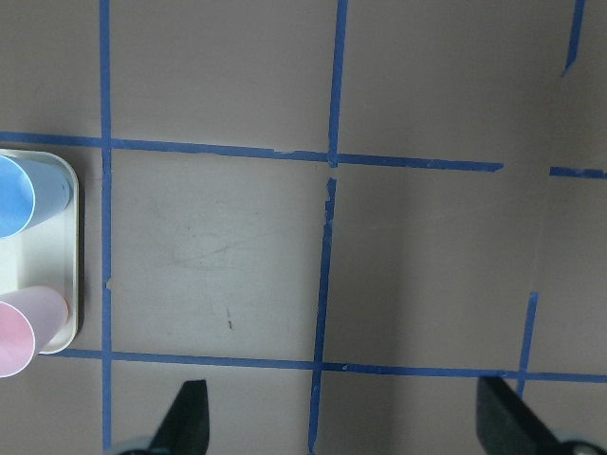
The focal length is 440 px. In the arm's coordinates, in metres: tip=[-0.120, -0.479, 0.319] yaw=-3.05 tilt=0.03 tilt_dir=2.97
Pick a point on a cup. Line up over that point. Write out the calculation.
Cup: at (32, 312)
Going straight down, the gripper lands at: (311, 245)
Error right in the picture: about -0.269 m
Error up in the picture: about -0.048 m
Picture right, in the arm's axes = (cos(yaw), sin(yaw)) = (cos(-3.05), sin(-3.05)) = (-0.996, -0.091)
Picture up, in the arm's axes = (-sin(yaw), cos(yaw)) = (0.091, -0.996)
Move = error right * picture right + error up * picture up = -0.269 * (-0.996, -0.091) + (-0.048) * (0.091, -0.996) = (0.264, 0.072) m
Target = tip + move = (-0.120, -0.479) + (0.264, 0.072) = (0.144, -0.407) m
Distance to move = sqrt(0.264^2 + 0.072^2) = 0.274 m
Already lined up (within 0.02 m)? 0.274 >= 0.02, so no
